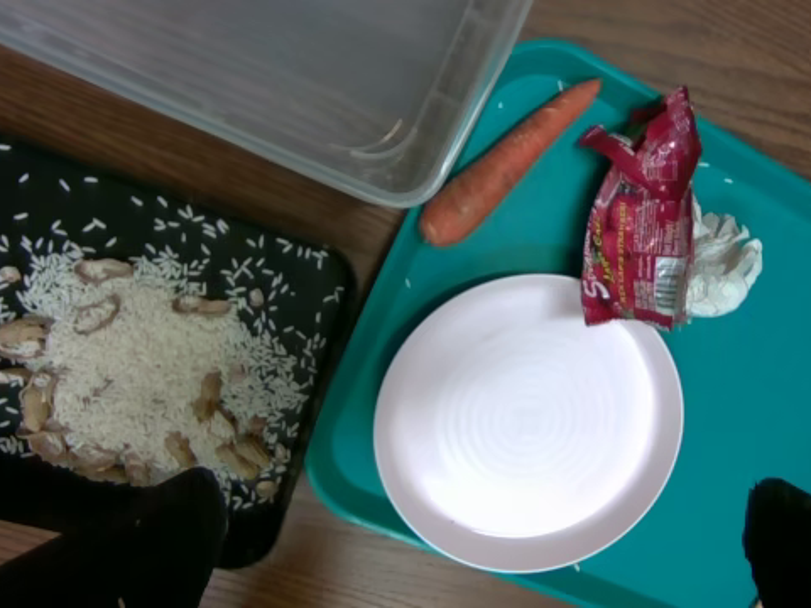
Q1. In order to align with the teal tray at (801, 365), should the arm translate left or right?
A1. right

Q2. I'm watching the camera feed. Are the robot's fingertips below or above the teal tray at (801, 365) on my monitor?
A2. below

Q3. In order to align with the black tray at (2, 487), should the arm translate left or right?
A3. left

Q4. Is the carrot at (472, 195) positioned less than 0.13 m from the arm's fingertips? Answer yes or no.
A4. no

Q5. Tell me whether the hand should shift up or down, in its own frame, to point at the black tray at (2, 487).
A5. down

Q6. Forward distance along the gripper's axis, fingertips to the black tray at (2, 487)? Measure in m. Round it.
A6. about 0.15 m

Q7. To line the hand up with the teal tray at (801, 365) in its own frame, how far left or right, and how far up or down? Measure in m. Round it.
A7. right 0.21 m, down 0.13 m

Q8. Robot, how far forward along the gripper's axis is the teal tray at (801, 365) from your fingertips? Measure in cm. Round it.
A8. about 24 cm

